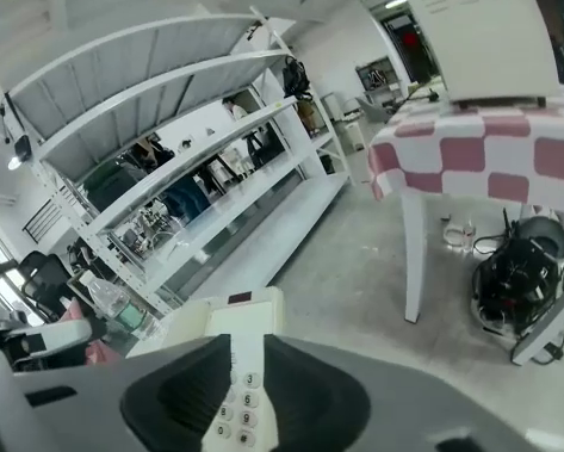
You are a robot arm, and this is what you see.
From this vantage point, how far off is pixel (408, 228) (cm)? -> roughly 46.7cm
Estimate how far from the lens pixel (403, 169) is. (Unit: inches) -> roughly 15.0in
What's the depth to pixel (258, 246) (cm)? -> roughly 146.4cm
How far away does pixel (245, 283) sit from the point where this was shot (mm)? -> roughly 1137mm
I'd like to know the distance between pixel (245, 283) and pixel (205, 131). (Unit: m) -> roughly 4.470m
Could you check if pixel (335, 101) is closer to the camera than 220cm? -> no
